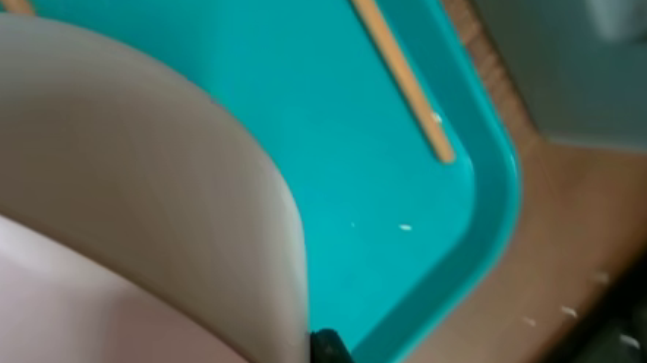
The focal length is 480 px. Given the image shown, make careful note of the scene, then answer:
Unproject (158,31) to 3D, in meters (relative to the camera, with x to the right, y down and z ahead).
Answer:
(-0.056, -0.051, 0.160)

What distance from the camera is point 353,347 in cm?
23.2

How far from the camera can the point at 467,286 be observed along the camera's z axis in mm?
236

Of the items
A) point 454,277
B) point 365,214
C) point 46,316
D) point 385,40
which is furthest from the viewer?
point 454,277

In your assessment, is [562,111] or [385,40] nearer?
[385,40]

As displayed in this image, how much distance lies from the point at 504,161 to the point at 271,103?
0.379 feet

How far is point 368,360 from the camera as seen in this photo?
0.229 metres

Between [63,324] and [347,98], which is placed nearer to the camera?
[63,324]

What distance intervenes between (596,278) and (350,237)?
18.6 centimetres

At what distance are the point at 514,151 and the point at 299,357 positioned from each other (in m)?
0.185

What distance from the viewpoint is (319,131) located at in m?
0.196

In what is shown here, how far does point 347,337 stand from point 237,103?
0.124 m

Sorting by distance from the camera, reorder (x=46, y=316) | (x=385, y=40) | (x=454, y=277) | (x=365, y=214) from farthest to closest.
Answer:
(x=454, y=277) → (x=365, y=214) → (x=385, y=40) → (x=46, y=316)

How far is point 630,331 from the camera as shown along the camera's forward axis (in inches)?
12.12

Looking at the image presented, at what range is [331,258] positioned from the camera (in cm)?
21.4

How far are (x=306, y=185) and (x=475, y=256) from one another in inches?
3.87

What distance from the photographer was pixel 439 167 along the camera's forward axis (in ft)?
0.749

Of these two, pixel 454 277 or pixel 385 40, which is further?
pixel 454 277

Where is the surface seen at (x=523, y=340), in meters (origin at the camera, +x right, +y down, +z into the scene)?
(0.120, 0.096, 0.290)

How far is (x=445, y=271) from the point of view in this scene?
24.0 centimetres

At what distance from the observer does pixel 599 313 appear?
305mm

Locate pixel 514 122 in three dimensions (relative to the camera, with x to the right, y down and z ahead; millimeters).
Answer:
(97, -30, 244)

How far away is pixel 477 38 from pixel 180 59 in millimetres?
136
